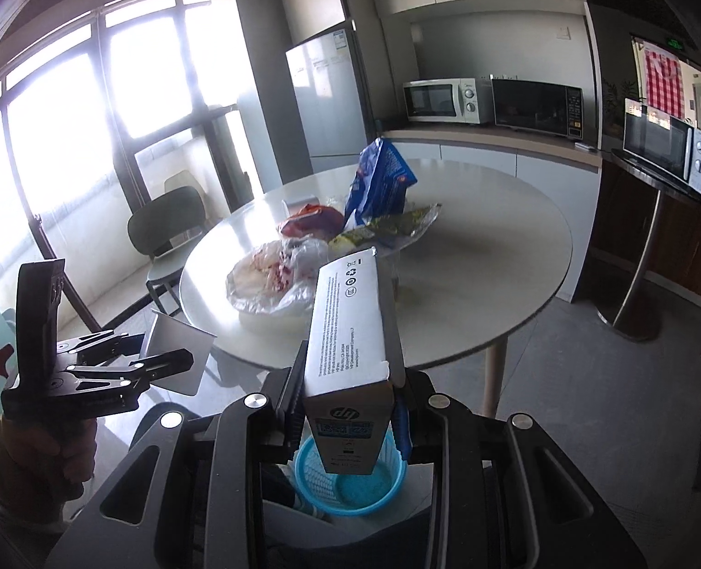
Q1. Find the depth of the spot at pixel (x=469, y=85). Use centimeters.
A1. about 102.6 centimeters

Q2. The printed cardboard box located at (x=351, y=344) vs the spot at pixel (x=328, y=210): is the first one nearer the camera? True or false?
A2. true

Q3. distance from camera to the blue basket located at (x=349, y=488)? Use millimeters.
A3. about 729 millimeters

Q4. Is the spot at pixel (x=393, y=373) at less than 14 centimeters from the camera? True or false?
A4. true

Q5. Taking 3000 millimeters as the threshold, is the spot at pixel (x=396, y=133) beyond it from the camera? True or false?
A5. false

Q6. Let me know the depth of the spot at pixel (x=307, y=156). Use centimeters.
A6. about 191.3 centimeters

